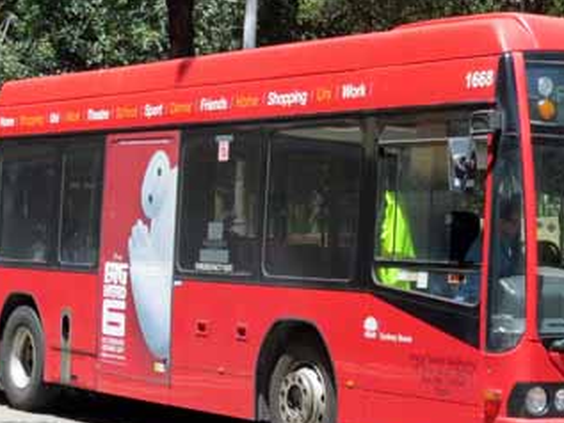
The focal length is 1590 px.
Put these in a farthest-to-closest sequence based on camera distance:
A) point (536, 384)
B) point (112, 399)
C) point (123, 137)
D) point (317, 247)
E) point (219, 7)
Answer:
1. point (219, 7)
2. point (112, 399)
3. point (123, 137)
4. point (317, 247)
5. point (536, 384)

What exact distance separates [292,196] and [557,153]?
2.73 meters

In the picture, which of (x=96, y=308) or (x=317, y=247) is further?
(x=96, y=308)

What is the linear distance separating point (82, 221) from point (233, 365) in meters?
3.30

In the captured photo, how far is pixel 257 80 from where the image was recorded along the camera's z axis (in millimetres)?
13356

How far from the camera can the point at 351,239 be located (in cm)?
1196

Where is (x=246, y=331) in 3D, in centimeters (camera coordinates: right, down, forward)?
(-29, 98, 1313)

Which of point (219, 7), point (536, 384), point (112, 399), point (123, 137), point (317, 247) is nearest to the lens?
point (536, 384)

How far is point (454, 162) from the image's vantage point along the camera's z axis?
10694mm

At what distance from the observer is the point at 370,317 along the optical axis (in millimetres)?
11672

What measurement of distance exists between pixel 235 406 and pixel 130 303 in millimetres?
2118

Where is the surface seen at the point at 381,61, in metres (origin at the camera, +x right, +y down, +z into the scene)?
(0.75, -1.13, 11.93)

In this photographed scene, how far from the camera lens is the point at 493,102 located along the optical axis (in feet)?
35.1

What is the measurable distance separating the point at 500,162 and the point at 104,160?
599 centimetres

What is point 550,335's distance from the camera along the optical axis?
1043 centimetres

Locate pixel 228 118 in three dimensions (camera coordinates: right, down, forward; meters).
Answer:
(-0.46, -0.80, 13.65)

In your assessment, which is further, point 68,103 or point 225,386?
point 68,103

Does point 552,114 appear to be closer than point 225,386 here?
Yes

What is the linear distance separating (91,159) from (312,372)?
4.41 m

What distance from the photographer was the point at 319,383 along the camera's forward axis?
12.3 meters

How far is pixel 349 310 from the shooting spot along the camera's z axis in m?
11.9

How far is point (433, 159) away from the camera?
11298 mm

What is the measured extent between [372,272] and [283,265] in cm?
121
